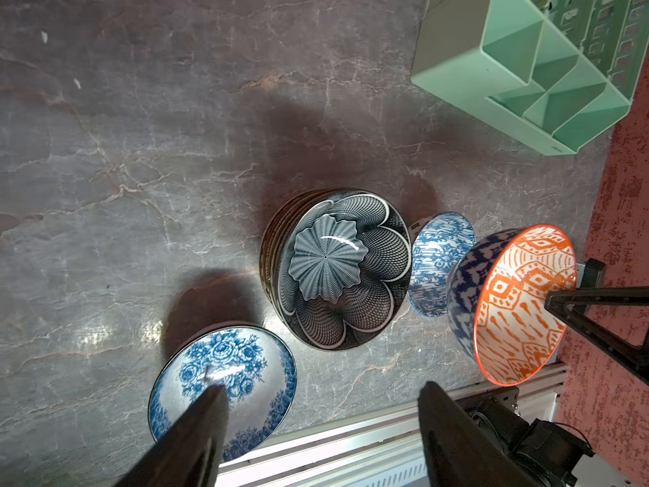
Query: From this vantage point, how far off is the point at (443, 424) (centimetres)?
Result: 8
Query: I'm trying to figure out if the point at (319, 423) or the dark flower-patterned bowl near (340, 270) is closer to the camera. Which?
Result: dark flower-patterned bowl near (340, 270)
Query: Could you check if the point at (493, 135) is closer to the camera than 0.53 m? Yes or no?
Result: yes
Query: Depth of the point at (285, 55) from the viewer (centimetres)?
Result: 25
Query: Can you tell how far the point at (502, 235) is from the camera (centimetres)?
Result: 20
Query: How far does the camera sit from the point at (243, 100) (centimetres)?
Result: 25
